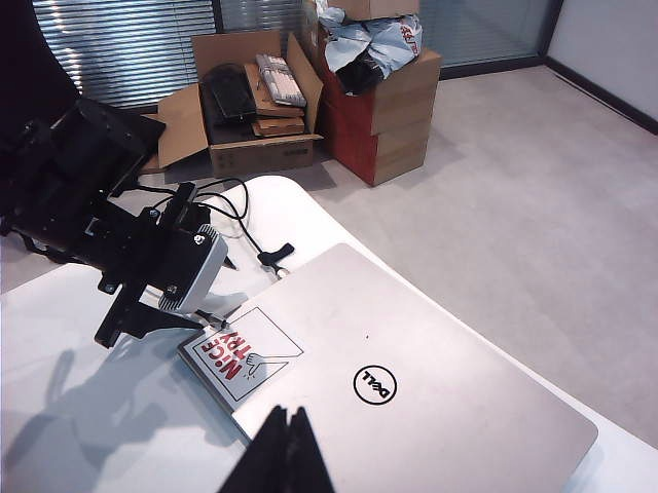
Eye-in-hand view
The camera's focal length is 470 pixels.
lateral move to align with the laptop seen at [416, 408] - 8 cm to the right
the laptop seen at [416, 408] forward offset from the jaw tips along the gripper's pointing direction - 22 cm
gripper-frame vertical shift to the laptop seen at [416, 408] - 26 cm down
